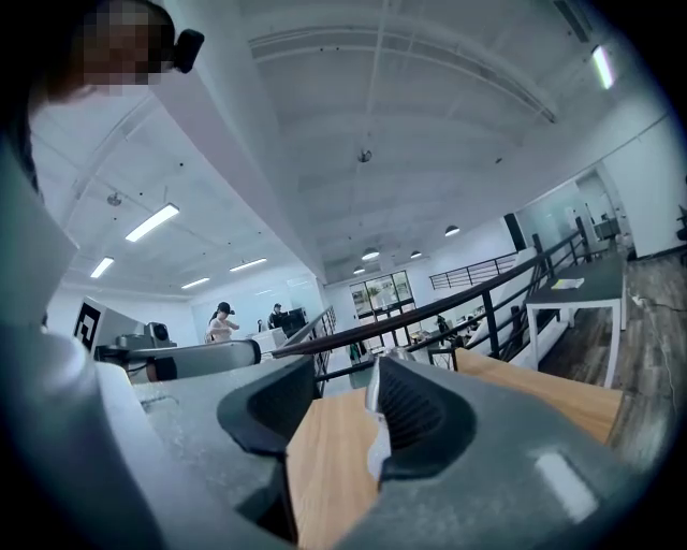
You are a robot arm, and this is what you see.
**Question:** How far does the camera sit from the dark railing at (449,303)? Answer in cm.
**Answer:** About 97.8 centimeters

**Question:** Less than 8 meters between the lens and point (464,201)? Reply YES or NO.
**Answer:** YES

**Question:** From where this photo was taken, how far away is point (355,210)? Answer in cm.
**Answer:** About 450.2 centimeters

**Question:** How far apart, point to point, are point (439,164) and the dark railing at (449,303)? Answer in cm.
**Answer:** About 388.1 centimeters

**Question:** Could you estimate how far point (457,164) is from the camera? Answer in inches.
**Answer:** About 124.2 inches

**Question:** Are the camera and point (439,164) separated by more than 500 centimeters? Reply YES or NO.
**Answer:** NO

